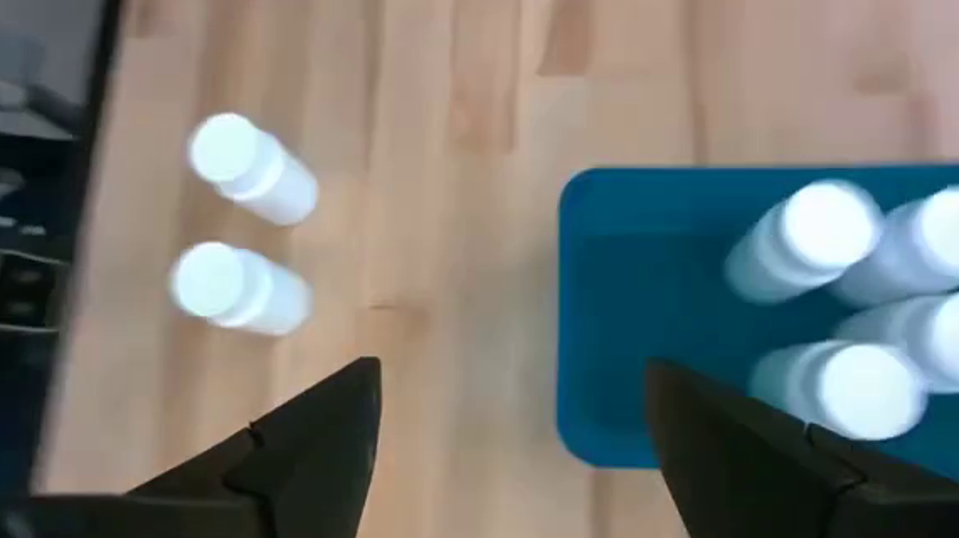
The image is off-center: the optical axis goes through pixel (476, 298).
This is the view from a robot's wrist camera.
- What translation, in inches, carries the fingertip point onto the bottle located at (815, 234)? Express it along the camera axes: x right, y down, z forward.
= 5.1, -1.7, 4.5
